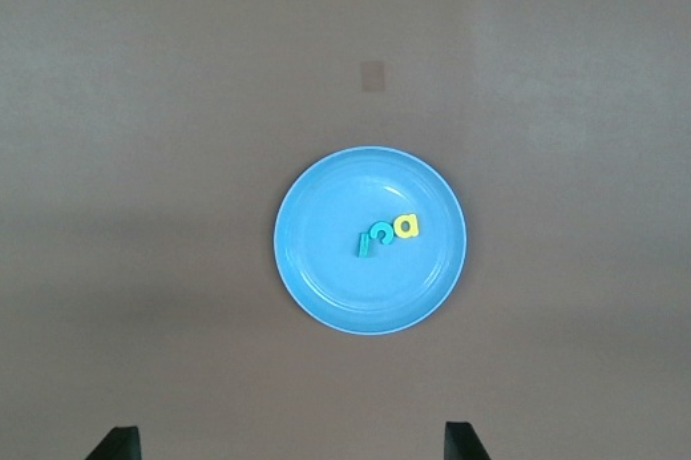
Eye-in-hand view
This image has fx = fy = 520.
In the pointing direction, the distance still to close between the jaws and the blue plate near (360, 283) is 396 millimetres.
To line up with the blue plate near (360, 283), the gripper must shift right.
